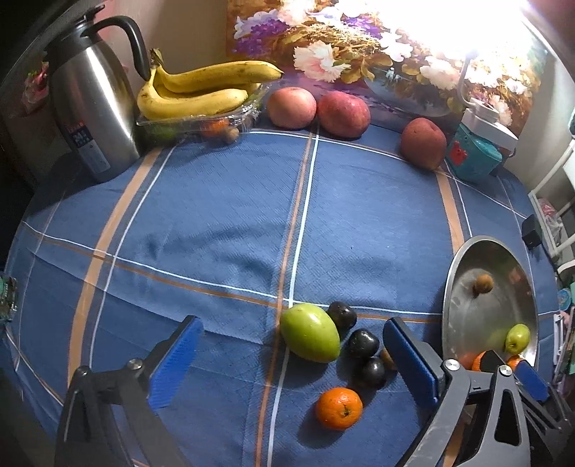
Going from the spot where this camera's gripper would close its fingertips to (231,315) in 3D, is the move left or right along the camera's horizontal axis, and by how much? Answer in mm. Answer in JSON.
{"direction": "left", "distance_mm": 51}

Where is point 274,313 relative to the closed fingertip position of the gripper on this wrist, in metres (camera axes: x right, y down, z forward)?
(-0.014, 0.017, 0.053)

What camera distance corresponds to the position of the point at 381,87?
261mm

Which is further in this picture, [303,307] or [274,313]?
[274,313]

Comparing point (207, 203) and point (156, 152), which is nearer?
point (207, 203)

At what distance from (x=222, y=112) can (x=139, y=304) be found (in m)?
0.25

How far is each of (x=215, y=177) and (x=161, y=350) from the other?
0.22 meters

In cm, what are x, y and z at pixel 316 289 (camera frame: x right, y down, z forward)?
(2.3, 3.2, 19.5)

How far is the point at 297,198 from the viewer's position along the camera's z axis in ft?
0.77

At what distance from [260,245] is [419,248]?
0.17 m

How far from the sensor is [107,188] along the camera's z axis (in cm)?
23.4

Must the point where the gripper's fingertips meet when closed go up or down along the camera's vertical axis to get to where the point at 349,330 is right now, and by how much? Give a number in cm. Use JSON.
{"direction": "down", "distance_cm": 3.3}

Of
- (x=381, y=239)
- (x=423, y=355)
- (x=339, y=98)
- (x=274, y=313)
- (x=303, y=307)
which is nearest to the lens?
(x=423, y=355)

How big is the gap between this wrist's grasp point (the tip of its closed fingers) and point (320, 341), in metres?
0.04

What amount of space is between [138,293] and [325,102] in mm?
333

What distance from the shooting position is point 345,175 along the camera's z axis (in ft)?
0.83

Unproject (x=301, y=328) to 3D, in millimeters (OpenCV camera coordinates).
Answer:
(7, 54, 150)

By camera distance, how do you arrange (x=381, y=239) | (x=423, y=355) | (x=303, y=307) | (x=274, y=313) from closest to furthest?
(x=423, y=355) < (x=303, y=307) < (x=274, y=313) < (x=381, y=239)

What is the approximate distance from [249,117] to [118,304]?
27.7cm

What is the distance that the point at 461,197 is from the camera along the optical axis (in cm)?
26.4

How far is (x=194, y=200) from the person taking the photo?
0.747 feet

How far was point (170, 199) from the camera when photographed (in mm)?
228

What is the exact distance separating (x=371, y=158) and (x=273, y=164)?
0.446ft

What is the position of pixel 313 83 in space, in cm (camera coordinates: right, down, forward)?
(3.6, -27.2, 27.7)

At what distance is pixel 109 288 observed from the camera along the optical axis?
6.98 inches

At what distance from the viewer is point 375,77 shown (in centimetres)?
24.8

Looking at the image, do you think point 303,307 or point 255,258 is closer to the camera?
point 303,307
